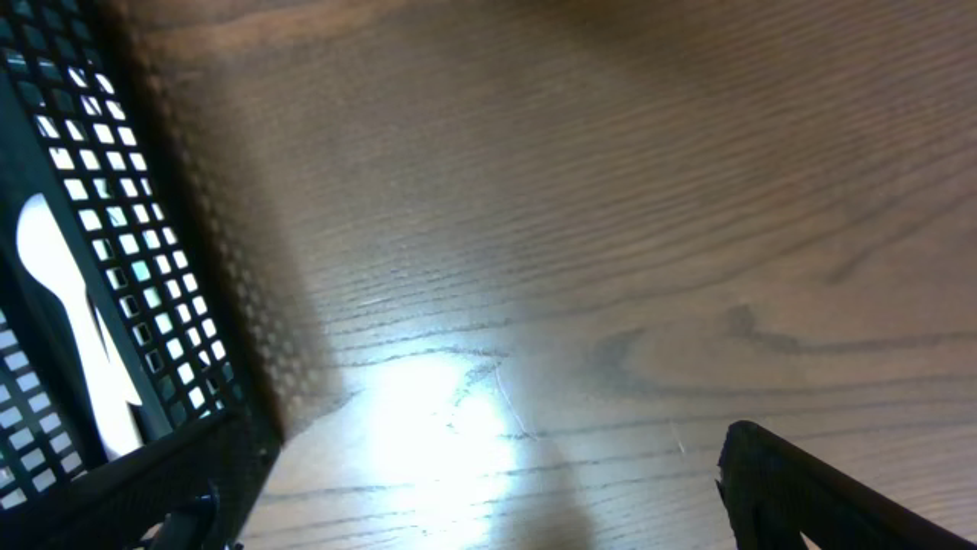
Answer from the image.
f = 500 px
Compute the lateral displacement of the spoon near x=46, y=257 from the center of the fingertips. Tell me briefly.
Probably 23.0 centimeters left.
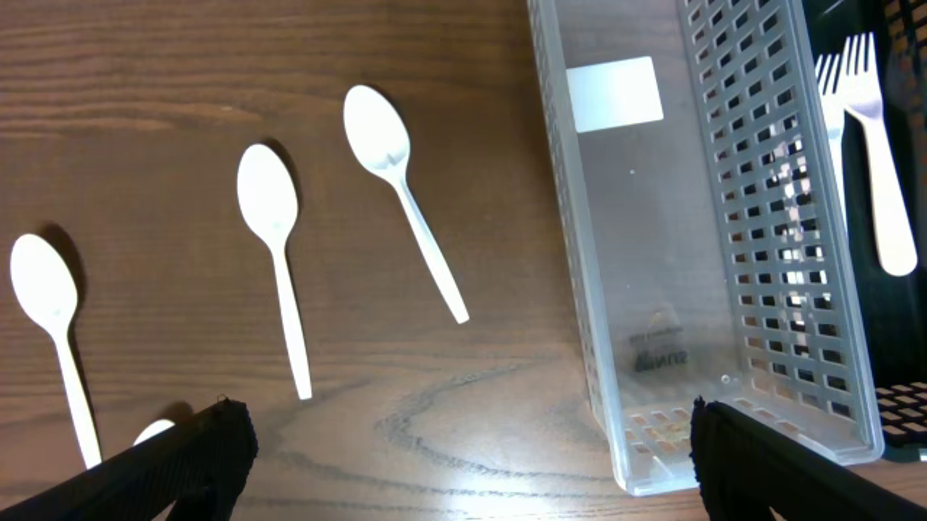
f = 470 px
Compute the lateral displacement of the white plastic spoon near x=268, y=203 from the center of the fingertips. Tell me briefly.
Probably 13.1 centimeters left.
